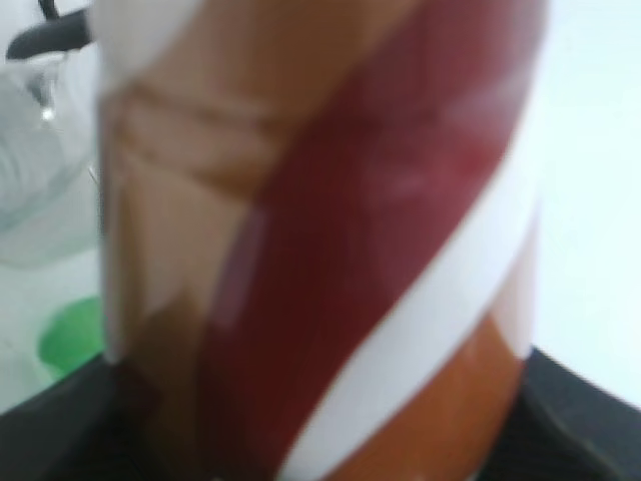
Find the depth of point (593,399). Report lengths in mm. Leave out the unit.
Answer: 73
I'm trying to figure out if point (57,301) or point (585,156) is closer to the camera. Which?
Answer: point (57,301)
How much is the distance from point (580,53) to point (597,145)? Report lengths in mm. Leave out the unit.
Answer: 75
